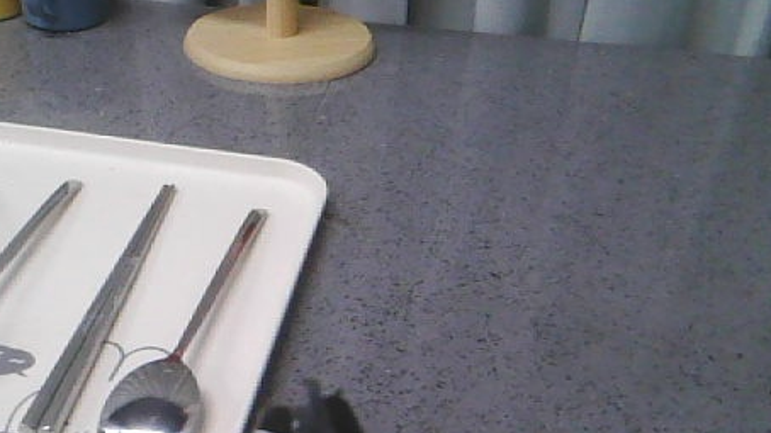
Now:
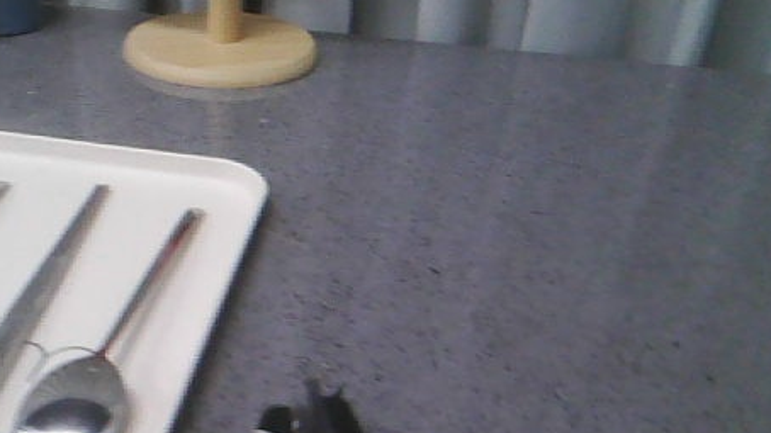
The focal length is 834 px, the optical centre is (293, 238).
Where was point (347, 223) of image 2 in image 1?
[407, 224]
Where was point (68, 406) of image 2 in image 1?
[148, 406]
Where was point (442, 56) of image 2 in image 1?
[500, 48]
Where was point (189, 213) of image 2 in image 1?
[253, 213]
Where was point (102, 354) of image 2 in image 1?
[176, 355]
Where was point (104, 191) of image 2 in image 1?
[171, 190]
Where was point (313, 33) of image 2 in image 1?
[369, 25]
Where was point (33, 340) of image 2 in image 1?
[112, 340]
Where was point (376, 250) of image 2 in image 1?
[436, 253]
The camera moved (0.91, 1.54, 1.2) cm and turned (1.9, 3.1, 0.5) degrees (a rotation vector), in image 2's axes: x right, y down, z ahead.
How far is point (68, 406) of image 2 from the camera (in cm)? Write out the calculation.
In image 1: (148, 406)
Lens distortion: small
Without the rotation = (148, 406) rotated by (-1.9, -3.1, -0.5) degrees = (101, 438)
Disparity in x = 101 - 68 = 33 px
Pixels from centre = 101 - 293 = -192 px
Depth = (focal length * move right - pixels from centre * move ahead) / disparity = (834 * 0.91 - (-192) * 1.2) / 33 = (758.94 - (-230.4)) / 33 = 989.34 / 33 = 30.0 cm
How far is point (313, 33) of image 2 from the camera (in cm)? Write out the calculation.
In image 1: (369, 25)
Lens distortion: small
Without the rotation = (369, 25) rotated by (-1.9, -3.1, -0.5) degrees = (322, 54)
Disparity in y = 54 - 33 = 21 px
Pixels from centre = 54 - 238 = -184 px
Depth = (focal length * move down - pixels from centre * move ahead) / disparity = (834 * 1.54 - (-184) * 1.2) / 21 = (1284.36 - (-220.8)) / 21 = 1505.16 / 21 = 71.7 cm
